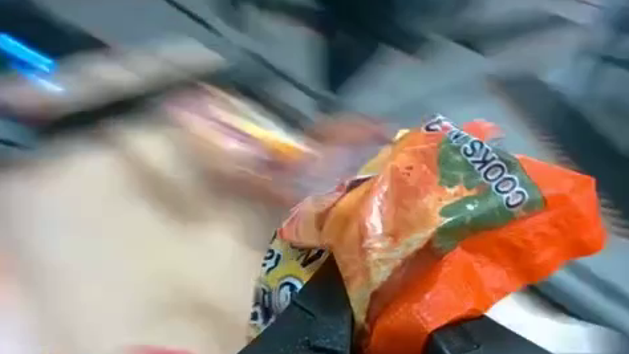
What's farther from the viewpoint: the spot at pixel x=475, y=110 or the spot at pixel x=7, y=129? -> the spot at pixel x=475, y=110
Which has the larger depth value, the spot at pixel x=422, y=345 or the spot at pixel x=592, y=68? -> the spot at pixel x=592, y=68
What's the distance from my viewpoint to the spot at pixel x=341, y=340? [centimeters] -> 6.3cm
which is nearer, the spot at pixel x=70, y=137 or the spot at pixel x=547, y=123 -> the spot at pixel x=70, y=137
